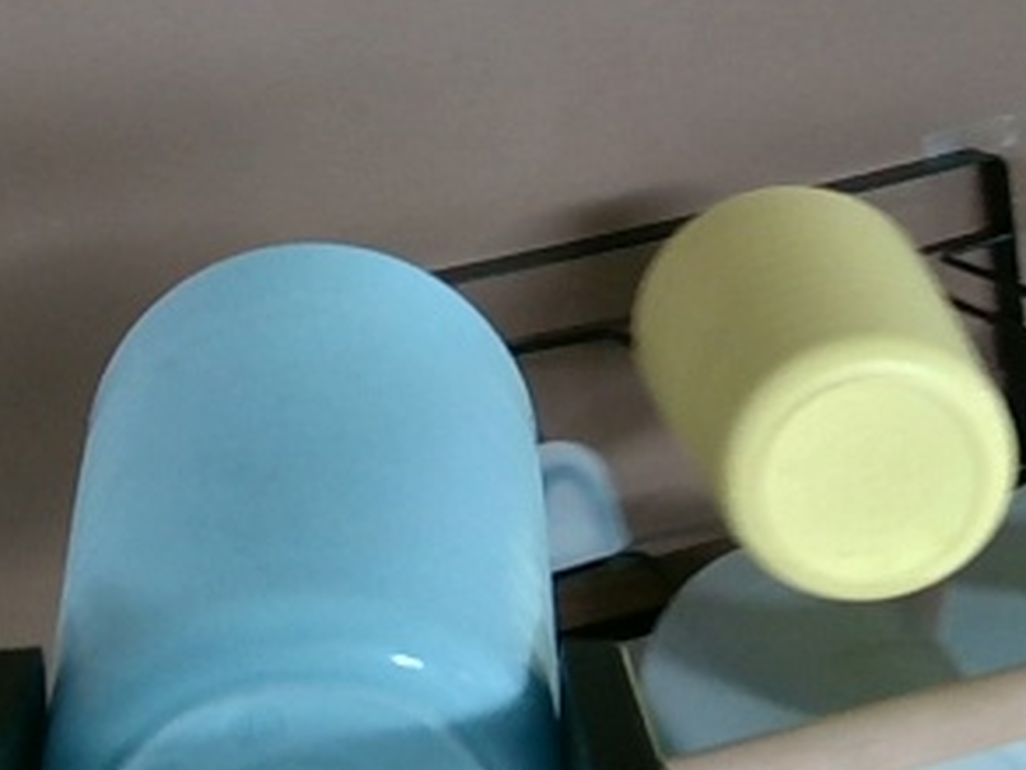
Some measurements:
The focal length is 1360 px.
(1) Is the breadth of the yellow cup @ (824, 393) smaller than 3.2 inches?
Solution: Yes.
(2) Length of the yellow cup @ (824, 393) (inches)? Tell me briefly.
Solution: It comes to about 3.7 inches.
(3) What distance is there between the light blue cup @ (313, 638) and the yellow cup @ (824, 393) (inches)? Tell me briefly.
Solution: They're about 6.2 inches apart.
